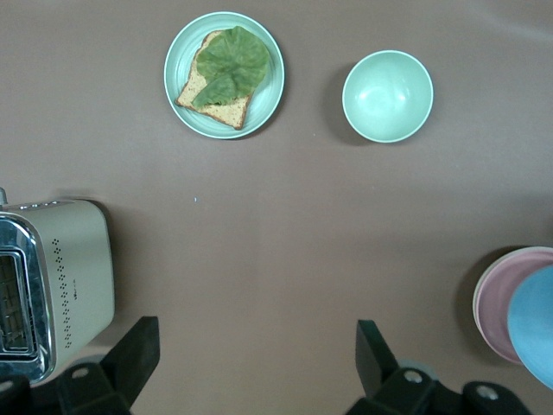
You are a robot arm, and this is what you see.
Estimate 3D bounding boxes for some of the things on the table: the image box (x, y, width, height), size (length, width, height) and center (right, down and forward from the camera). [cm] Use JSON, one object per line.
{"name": "mint green bowl", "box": [342, 50, 92, 93], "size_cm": [13.3, 13.1, 4.2], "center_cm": [17.1, -17.2, 53.0]}
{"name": "mint green plate", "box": [164, 12, 120, 127], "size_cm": [19.7, 19.4, 1.7], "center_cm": [-8.5, -21.5, 55.6]}

